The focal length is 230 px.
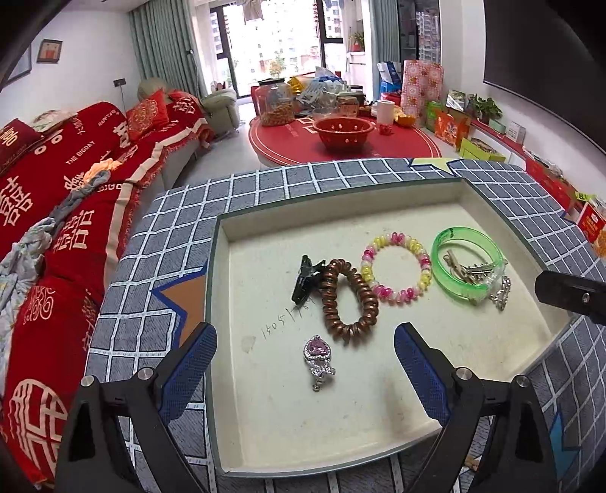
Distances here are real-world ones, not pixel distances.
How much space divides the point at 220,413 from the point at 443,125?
249.1 centimetres

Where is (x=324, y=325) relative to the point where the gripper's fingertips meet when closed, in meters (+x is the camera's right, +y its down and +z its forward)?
(0.013, 0.013, 0.033)

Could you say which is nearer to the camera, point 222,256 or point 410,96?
point 222,256

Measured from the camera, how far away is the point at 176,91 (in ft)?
5.675

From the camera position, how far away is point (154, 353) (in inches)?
6.22

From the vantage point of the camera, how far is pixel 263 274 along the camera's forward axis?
0.201 metres

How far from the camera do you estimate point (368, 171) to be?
31.6cm

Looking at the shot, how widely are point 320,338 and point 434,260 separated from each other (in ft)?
0.380

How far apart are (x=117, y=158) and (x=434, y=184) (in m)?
1.694

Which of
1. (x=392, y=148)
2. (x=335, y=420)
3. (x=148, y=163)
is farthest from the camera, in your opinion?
(x=148, y=163)

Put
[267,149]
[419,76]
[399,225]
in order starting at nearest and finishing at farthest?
[399,225], [267,149], [419,76]

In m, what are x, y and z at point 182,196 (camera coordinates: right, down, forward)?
(-0.191, -0.097, 0.316)

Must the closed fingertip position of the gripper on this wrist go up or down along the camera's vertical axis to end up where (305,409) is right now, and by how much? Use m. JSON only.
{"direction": "down", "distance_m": 0.059}

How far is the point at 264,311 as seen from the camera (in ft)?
0.580

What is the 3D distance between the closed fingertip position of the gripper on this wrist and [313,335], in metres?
0.035

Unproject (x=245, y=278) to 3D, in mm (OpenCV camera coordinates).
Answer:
(-53, 16, 201)

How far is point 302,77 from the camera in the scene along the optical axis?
1.125 m

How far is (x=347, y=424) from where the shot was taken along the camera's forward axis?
0.381 feet

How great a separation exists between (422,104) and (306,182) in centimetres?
242.6

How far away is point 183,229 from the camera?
266 millimetres

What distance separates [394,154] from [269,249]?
0.569 meters

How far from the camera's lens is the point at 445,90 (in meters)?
1.702

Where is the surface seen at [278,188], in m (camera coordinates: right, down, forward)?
(-0.036, -0.095, 0.302)

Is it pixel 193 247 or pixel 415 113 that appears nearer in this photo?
pixel 193 247

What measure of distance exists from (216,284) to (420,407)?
172 mm

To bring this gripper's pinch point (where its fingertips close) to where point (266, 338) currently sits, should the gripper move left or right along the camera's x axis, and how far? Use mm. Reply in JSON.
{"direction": "left", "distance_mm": 28}

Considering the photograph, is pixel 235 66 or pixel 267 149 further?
pixel 235 66
